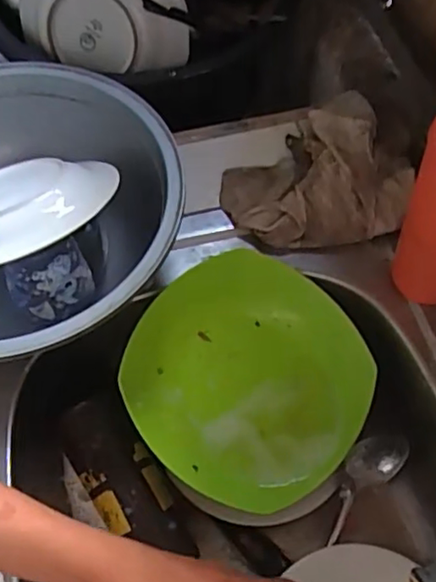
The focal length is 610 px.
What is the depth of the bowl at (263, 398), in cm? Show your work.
Edges: (158, 295), (335, 472)
Physical size ≈ 23.0 cm
Size in pixels = √((335 − 158)² + (472 − 295)²) = 250 px
Distance = focal length × physical size ÷ size in pixels = 610 × 23.0 ÷ 250 = 56.1 cm
